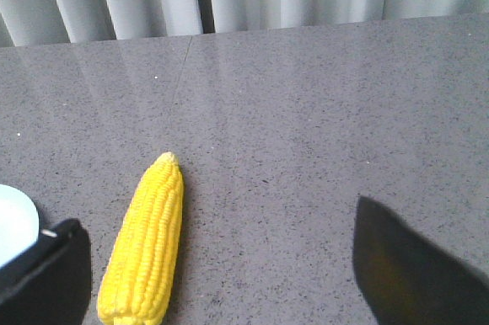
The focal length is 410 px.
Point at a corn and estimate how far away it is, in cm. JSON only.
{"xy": [133, 296], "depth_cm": 28.7}
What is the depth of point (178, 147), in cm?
47.7
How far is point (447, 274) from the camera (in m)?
0.079
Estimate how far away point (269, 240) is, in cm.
36.1
